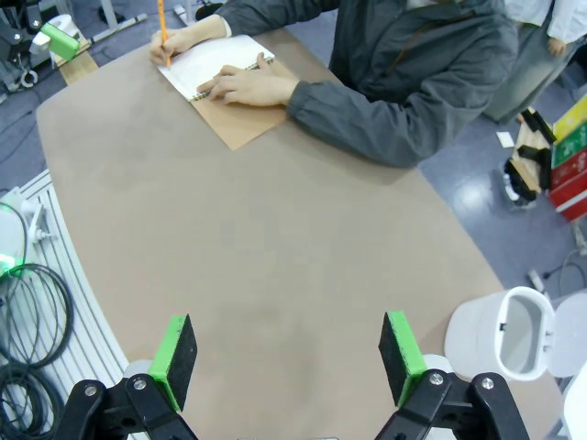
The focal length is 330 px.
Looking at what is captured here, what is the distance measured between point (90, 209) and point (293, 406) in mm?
454

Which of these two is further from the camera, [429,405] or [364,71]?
[364,71]

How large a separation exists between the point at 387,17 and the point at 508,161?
1.559 m

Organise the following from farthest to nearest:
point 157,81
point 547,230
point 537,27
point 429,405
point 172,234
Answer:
1. point 547,230
2. point 537,27
3. point 157,81
4. point 172,234
5. point 429,405

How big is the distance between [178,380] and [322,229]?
17.29 inches

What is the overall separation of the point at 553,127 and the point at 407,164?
250.0 centimetres

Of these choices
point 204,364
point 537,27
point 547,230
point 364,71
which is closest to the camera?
point 204,364

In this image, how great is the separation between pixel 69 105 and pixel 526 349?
973mm

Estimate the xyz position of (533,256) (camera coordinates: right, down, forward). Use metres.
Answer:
(1.423, 0.173, 1.613)

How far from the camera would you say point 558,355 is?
336mm

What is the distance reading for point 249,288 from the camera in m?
0.487

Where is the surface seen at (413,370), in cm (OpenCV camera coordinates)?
(3.7, 4.4, 9.2)

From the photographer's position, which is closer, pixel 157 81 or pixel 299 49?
pixel 157 81

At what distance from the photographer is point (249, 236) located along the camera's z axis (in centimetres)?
51.4

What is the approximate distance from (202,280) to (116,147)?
29.9 centimetres

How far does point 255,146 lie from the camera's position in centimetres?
57.0

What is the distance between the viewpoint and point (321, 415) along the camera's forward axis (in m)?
0.434

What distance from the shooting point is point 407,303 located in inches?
19.89

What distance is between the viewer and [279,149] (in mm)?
573

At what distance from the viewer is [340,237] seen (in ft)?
1.740

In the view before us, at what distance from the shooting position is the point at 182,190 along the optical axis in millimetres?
526

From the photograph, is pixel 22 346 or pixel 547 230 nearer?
pixel 22 346

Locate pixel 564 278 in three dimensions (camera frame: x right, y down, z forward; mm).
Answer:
(1727, 326, 1600)
